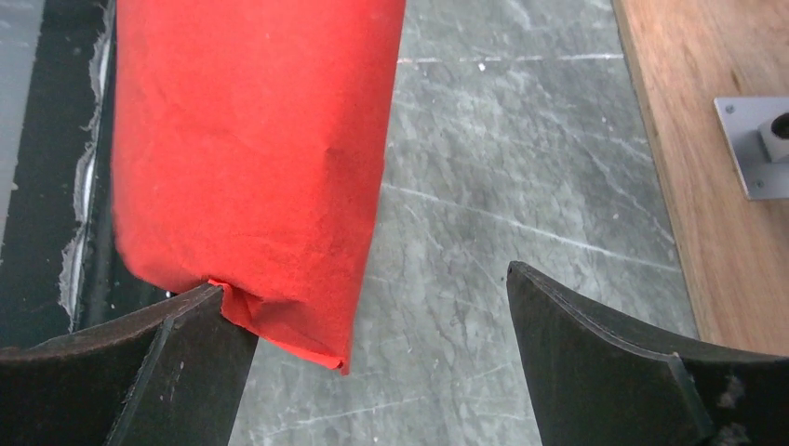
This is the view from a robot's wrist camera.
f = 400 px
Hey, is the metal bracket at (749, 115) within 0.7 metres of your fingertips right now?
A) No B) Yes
B
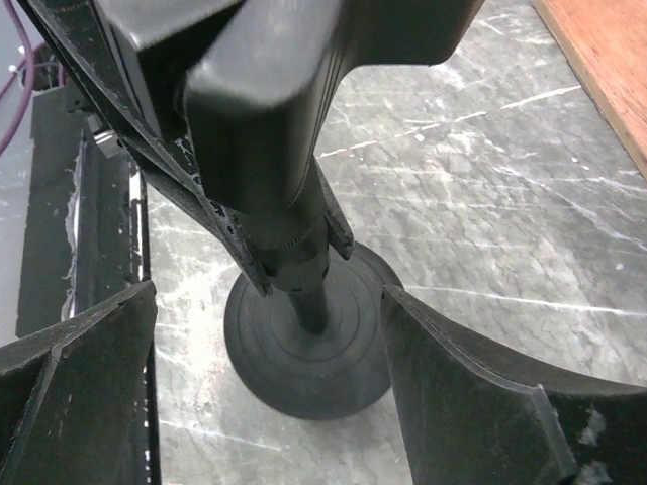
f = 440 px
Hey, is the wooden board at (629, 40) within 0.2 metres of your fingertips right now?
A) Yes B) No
B
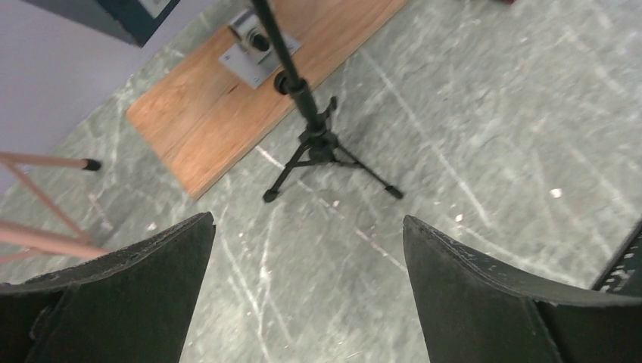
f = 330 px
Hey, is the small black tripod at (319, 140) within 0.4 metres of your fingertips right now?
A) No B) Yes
B
